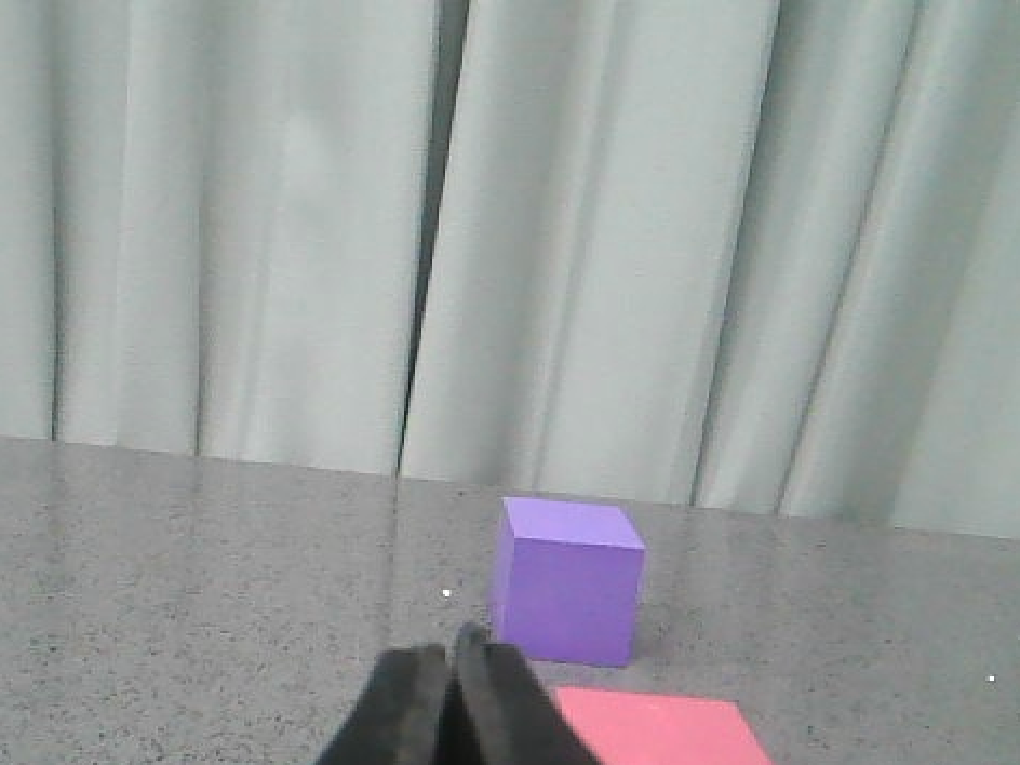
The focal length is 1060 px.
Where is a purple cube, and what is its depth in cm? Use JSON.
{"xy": [567, 567], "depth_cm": 48.5}
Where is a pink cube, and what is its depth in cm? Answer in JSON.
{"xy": [688, 757], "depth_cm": 31.1}
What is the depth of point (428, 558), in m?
0.609
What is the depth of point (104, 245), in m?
0.705
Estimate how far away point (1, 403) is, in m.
0.727
